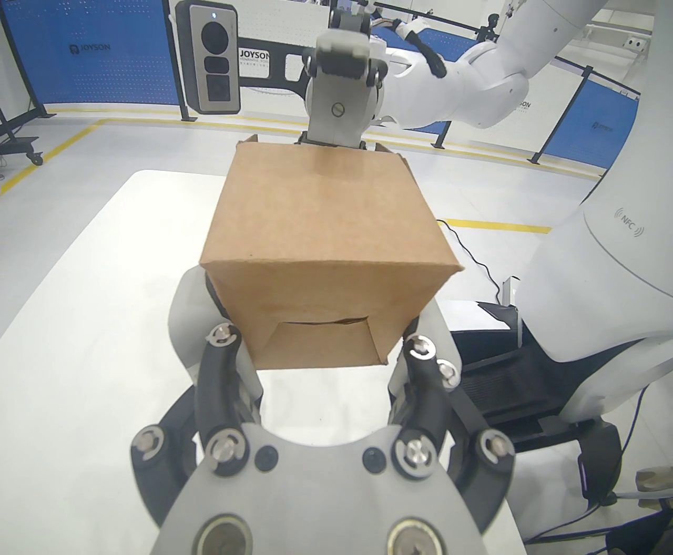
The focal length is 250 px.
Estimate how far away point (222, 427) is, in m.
0.063
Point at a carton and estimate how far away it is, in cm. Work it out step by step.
Location: (325, 220)
Endpoints: (200, 257), (451, 251)
Size in pixels = sqrt((451 - 200)**2 + (257 - 251)**2) = 251 px
Physical size ~ 7.5 cm
Depth = focal length * physical size / size in pixels = 250 * 7.5 / 251 = 7.5 cm
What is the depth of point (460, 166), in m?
2.664
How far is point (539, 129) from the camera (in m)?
3.018
